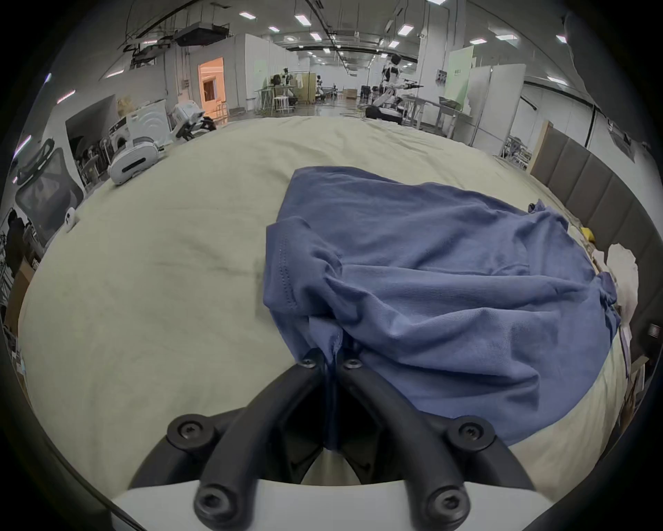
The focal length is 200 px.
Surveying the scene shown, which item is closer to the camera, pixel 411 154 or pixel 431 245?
pixel 431 245

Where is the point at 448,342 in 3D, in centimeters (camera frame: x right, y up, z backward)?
(6.6, -4.3, -9.3)

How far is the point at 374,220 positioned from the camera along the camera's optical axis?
17.2cm

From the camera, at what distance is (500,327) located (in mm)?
91

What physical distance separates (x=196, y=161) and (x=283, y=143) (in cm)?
18.7

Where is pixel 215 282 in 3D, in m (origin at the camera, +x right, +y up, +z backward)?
(-0.084, -0.012, -0.126)

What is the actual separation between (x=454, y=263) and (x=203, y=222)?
24.1cm

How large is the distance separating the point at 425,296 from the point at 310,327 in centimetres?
7.5

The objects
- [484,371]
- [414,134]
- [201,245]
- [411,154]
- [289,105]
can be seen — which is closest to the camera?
[484,371]

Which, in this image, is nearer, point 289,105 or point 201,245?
point 201,245

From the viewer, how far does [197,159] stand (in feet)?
1.028

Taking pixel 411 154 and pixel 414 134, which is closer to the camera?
pixel 411 154

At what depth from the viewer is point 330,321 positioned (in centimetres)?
10.8

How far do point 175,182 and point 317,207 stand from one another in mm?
279

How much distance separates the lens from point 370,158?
30.0cm

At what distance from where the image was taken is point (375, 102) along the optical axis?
2776 millimetres

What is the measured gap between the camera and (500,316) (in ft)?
0.309

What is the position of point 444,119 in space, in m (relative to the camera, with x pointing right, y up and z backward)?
(2.389, 3.105, -2.940)

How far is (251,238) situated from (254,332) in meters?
0.084

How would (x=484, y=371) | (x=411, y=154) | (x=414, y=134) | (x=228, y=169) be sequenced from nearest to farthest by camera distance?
(x=484, y=371)
(x=228, y=169)
(x=411, y=154)
(x=414, y=134)

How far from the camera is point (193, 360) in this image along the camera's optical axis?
89 mm

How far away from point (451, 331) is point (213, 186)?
0.301 meters

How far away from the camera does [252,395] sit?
83mm
